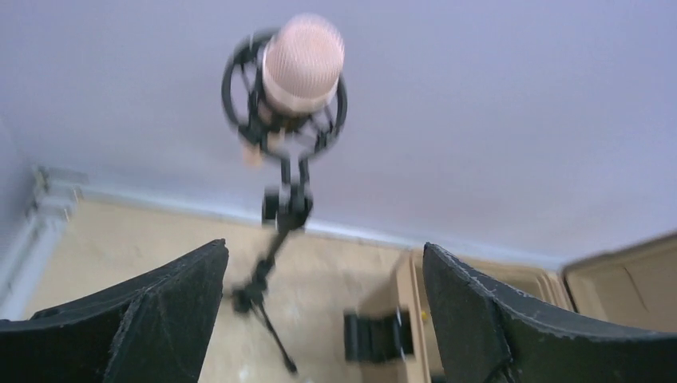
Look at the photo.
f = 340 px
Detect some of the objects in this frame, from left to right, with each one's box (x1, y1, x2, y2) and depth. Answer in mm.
1. black microphone stand: [221, 30, 347, 375], 245 mm
2. black plastic part: [232, 234, 283, 314], 415 mm
3. pink microphone: [243, 14, 345, 167], 197 mm
4. black plastic part: [262, 189, 280, 225], 241 mm
5. black plastic part: [276, 190, 313, 231], 247 mm
6. black plastic part: [344, 309, 414, 364], 367 mm
7. cardboard box: [358, 251, 571, 383], 374 mm

